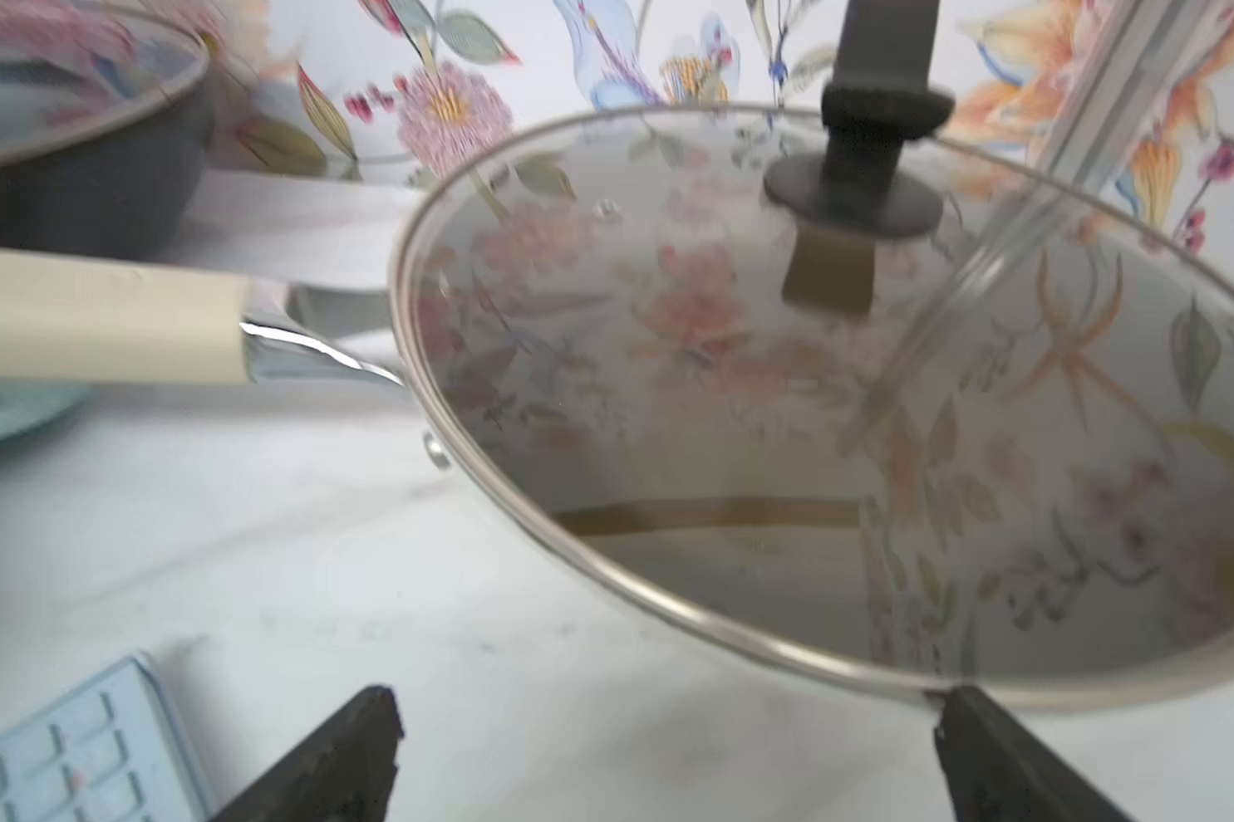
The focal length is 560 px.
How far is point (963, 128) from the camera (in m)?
0.431
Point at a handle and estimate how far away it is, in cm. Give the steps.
Location: (133, 330)
Endpoints: (66, 378), (69, 258)
Size in the image = √((69 - 66)² + (378 - 258)²) = 120 px
True size ≈ 2.9 cm
Depth = focal length × true size / size in the image = 560 × 2.9 / 120 = 13.5 cm
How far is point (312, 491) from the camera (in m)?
0.222
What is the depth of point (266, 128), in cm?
44.0
